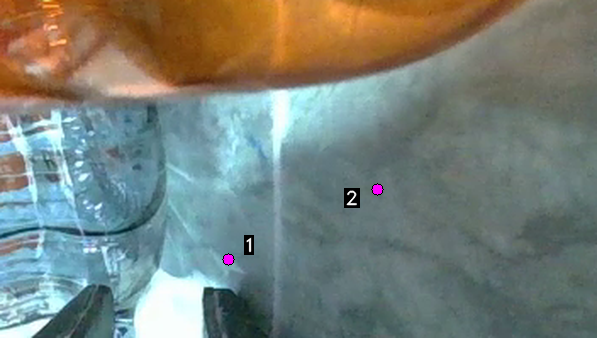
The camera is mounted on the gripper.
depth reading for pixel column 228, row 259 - 14 cm
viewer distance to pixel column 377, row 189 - 9 cm
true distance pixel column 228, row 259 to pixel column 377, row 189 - 6 cm
